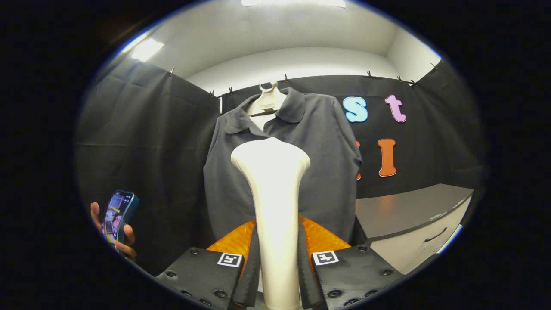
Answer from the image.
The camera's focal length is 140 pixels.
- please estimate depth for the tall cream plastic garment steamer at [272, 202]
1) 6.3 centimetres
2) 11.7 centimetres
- 2
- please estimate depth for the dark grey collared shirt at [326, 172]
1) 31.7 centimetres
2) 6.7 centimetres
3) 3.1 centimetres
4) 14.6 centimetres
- 1
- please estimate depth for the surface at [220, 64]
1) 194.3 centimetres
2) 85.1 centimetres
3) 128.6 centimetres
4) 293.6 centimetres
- 1
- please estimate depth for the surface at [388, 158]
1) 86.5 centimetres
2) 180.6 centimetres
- 1
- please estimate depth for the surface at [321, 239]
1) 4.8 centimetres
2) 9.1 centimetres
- 2
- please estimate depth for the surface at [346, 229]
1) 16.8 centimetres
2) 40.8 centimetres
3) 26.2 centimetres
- 3
